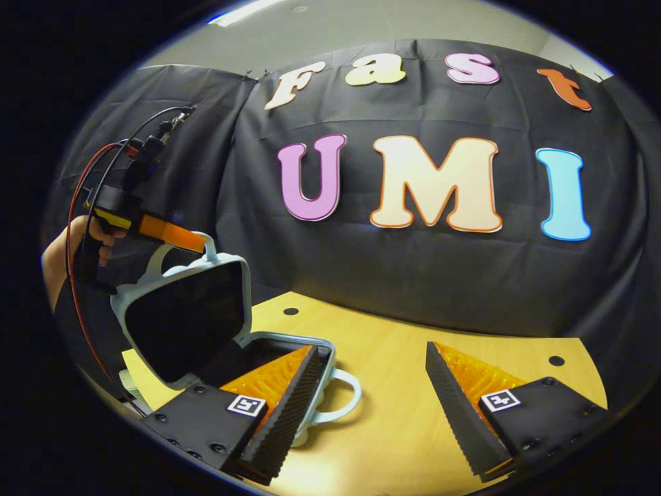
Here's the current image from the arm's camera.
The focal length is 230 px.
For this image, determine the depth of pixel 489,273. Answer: About 47.8 cm
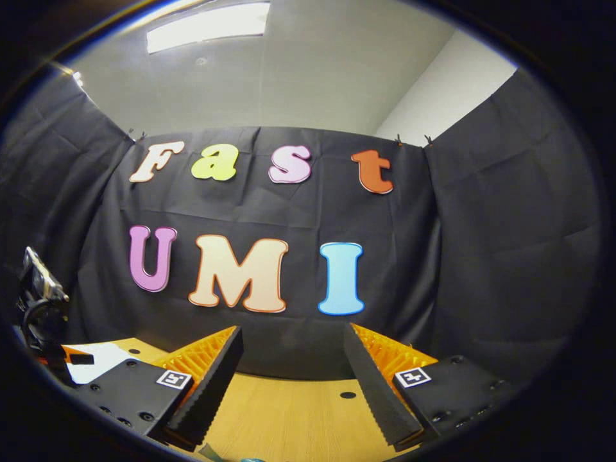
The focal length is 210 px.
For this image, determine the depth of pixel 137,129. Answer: About 202.7 cm
